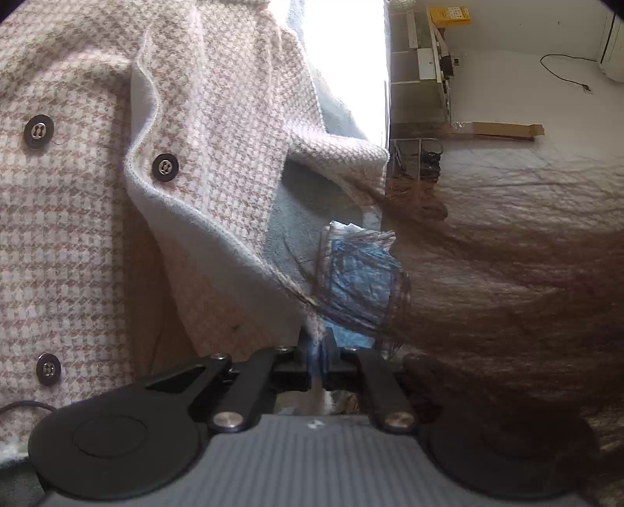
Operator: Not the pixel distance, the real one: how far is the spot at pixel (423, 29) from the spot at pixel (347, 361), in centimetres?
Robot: It comes to 211.0 centimetres.
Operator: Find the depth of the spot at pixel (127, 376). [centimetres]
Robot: Looks like 20.5 centimetres.
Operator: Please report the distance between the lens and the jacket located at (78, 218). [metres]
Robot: Estimated at 0.160 metres.
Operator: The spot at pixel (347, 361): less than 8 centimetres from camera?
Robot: Nope.
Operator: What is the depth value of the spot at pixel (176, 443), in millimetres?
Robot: Approximately 49 millimetres.
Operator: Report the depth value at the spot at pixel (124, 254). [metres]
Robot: The depth is 0.203 metres.
